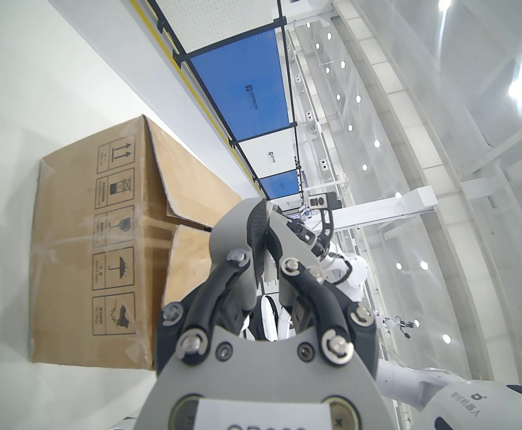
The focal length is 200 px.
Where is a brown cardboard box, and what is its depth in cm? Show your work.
Pixel: (116, 196)
Endpoints: (123, 367), (144, 118)
Apparent size = sqrt((144 - 123)**2 + (367 - 118)**2) = 250 px
Real size ~ 22.5 cm
Distance = focal length * real size / apparent size = 200 * 22.5 / 250 = 18.0 cm
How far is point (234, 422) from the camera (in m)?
0.044
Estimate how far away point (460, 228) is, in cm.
392.8
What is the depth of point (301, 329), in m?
0.083
